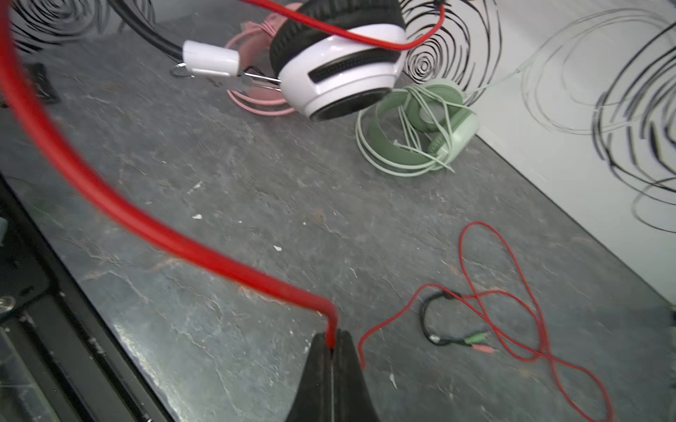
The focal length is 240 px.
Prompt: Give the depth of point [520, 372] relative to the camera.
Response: The camera is separated from point [520, 372] by 0.352 m.

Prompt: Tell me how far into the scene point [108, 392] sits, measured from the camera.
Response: The distance between the lens and point [108, 392] is 0.236 m.

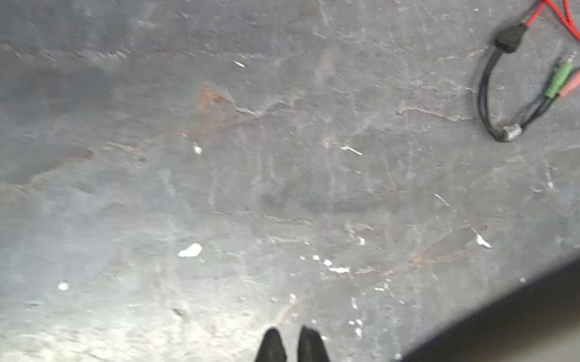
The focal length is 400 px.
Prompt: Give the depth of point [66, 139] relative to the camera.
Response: The camera is separated from point [66, 139] by 0.207 m.

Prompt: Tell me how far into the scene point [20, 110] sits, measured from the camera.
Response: The distance between the lens and point [20, 110] is 0.198 m.

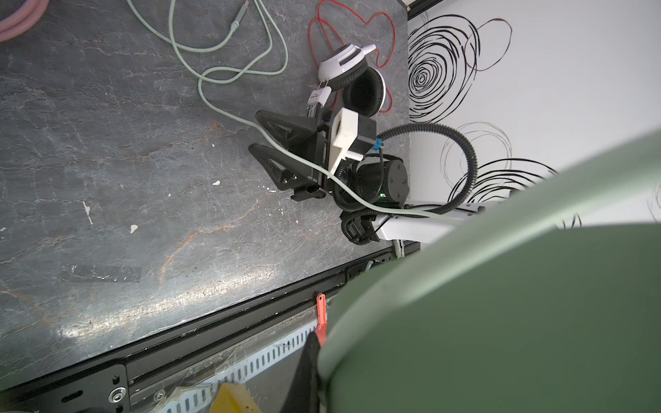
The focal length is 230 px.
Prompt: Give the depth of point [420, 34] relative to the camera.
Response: The camera is separated from point [420, 34] by 0.797 m.

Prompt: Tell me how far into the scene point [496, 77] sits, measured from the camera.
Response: The distance between the lens and point [496, 77] is 0.654 m.

